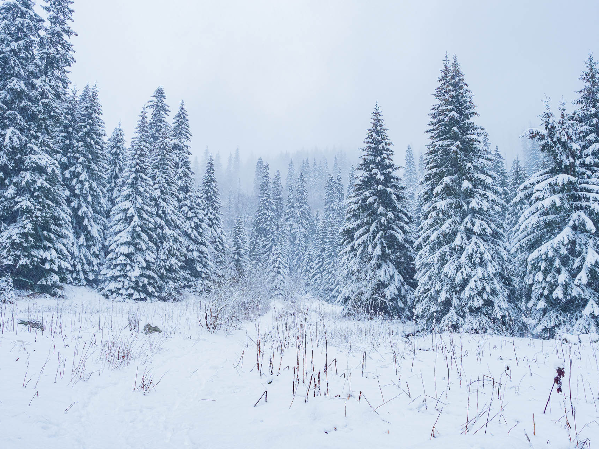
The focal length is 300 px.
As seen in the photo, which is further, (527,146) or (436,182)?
(527,146)

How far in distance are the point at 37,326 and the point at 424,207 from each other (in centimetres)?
1630

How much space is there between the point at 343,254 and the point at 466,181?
875cm

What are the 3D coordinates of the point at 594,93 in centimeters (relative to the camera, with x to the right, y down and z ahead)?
(1369, -608, 1317)

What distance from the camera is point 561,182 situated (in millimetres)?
12106

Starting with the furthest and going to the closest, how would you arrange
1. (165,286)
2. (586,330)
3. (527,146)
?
(527,146) → (165,286) → (586,330)

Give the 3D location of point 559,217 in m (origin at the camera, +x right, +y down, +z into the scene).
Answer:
(11.59, -0.31, 12.71)

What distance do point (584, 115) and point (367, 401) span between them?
671 inches

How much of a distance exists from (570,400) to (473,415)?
118 cm

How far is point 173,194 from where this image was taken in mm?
25576

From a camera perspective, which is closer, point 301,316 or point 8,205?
point 301,316

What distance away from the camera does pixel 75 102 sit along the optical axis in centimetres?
2428

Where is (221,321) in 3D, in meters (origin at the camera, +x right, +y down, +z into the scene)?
(-2.77, 3.45, 10.62)

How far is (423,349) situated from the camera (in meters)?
7.23

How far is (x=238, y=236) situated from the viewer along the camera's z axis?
120ft

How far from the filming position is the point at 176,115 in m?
28.1

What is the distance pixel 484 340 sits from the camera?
26.8 feet

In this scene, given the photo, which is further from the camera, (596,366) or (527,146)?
(527,146)

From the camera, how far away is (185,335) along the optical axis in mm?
9628

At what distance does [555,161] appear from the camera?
13016 millimetres

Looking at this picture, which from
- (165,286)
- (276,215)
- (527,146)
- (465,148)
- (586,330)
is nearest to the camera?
(586,330)

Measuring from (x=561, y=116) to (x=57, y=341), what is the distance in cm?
2014

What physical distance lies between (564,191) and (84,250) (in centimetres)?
2933
